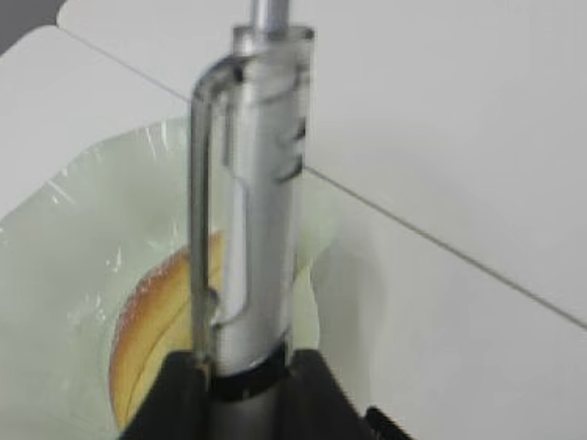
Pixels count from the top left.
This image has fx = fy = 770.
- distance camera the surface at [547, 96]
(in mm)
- 423 millimetres.
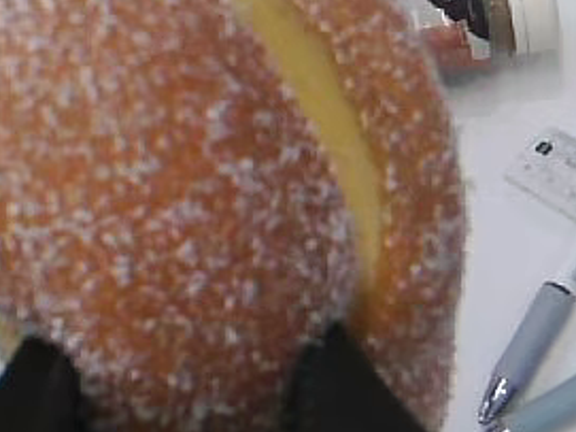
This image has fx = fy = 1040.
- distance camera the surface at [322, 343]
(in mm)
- 108 millimetres.
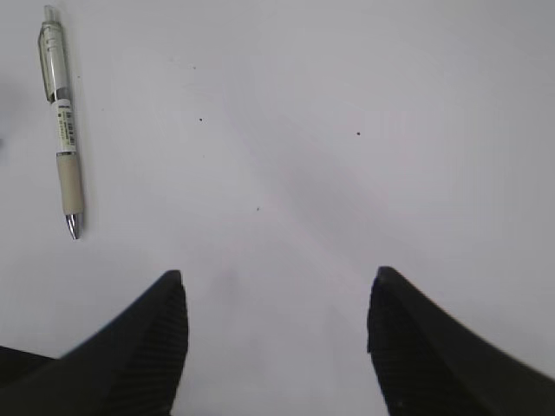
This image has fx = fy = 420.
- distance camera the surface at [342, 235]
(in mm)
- 274 millimetres.
